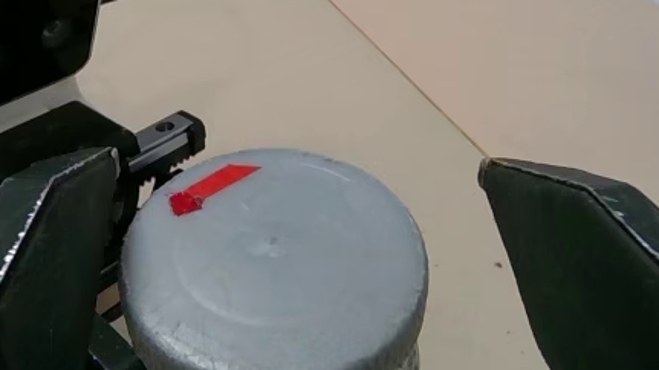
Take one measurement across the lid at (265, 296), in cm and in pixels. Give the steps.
True span ≈ 4.4 cm
Edge pixels: (120, 282), (424, 313)
Span in the image = sqrt((424 - 120)^2 + (313 - 282)^2) = 306 px
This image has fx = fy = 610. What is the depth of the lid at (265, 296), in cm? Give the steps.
Depth = focal length * true span / span in the image = 610 * 4.4 / 306 = 8.8 cm
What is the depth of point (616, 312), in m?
0.069
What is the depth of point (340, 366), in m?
0.076
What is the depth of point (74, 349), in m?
0.076
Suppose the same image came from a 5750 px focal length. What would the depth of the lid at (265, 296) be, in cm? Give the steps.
Depth = focal length * true span / span in the image = 5750 * 4.4 / 306 = 82.7 cm
